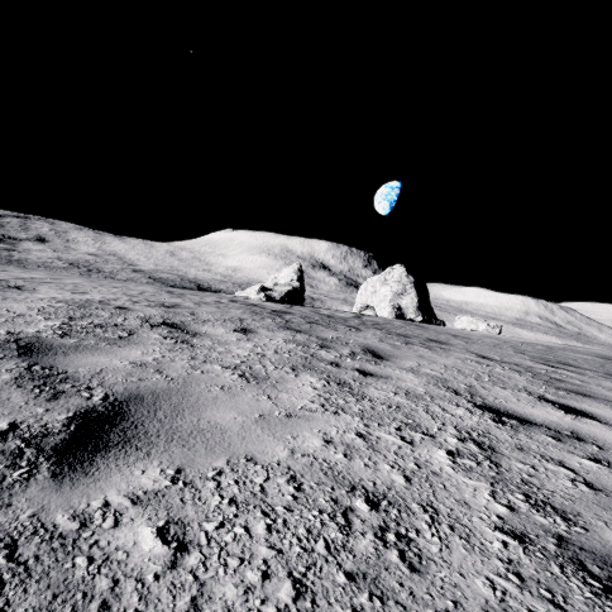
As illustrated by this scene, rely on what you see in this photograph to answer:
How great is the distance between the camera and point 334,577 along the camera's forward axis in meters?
1.29

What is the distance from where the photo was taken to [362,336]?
764 cm

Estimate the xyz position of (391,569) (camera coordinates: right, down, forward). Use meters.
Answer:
(0.29, 0.89, 1.36)

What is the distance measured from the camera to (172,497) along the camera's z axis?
5.21 ft

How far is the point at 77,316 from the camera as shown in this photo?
4997 mm

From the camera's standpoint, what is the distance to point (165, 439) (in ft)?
6.83

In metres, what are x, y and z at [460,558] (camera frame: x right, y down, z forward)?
(0.57, 0.92, 1.47)

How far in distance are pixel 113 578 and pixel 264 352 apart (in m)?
3.51

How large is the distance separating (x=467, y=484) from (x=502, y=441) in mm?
890

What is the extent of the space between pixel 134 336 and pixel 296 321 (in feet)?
15.0

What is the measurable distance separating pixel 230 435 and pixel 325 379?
1.64 meters

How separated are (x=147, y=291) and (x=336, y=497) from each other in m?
11.3

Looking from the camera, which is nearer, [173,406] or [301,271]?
[173,406]

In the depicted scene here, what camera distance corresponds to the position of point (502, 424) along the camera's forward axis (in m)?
3.18

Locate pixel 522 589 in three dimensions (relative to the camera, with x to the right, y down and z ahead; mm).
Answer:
(729, 957, 1352)

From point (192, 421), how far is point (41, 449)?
77cm

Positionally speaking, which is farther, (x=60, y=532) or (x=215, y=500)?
(x=215, y=500)

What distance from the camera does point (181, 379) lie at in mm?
3137

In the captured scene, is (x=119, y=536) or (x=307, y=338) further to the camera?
(x=307, y=338)

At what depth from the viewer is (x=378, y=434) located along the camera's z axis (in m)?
2.59

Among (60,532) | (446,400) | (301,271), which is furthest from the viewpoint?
(301,271)

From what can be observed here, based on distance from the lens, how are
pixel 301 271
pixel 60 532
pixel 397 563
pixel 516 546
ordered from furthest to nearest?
pixel 301 271
pixel 516 546
pixel 397 563
pixel 60 532

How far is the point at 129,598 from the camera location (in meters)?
1.10
